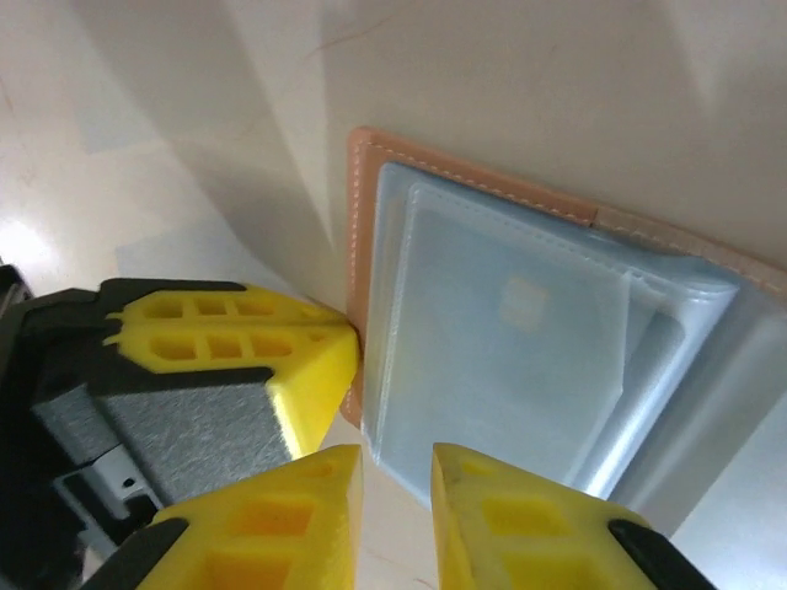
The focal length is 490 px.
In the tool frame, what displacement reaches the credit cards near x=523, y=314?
2.5 cm to the right, 2.4 cm up, 1.8 cm forward
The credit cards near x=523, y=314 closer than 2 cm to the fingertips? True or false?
false
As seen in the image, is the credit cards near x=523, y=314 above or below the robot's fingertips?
above
